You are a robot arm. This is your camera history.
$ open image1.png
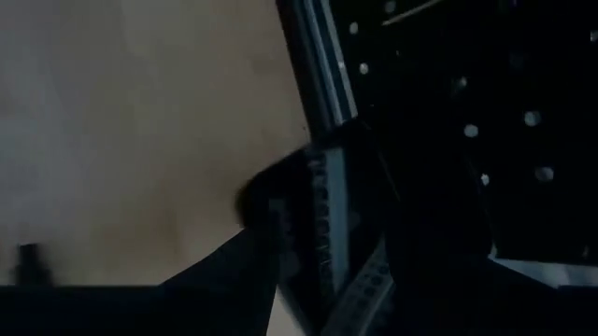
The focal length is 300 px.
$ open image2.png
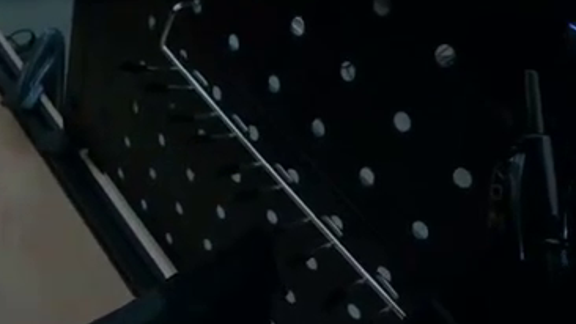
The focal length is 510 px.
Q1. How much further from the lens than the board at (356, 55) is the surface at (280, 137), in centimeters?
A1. 5.1 centimeters

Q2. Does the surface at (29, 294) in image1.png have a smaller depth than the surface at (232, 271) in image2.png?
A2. yes

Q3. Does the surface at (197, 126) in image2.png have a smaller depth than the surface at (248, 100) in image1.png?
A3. no

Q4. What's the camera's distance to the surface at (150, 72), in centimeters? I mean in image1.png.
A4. 18.4 centimeters

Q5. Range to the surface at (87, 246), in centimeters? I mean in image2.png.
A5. 40.3 centimeters

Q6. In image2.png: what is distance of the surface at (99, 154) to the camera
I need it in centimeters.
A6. 43.4 centimeters

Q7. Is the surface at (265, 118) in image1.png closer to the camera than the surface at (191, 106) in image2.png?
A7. yes

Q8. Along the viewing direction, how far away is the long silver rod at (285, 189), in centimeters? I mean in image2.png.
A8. 27.6 centimeters

